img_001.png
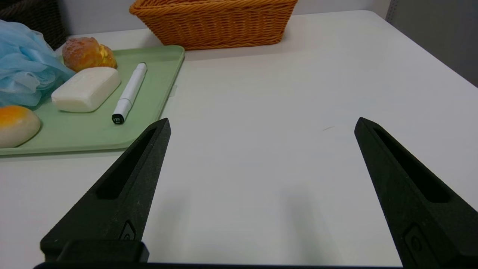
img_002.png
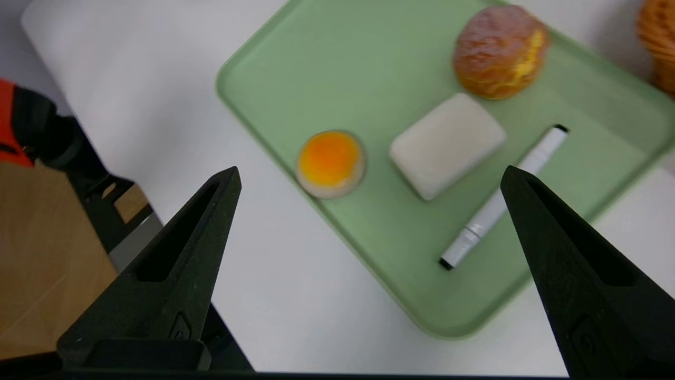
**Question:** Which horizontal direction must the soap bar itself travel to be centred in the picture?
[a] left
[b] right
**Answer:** a

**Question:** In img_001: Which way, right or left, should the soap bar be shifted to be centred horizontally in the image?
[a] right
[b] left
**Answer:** a

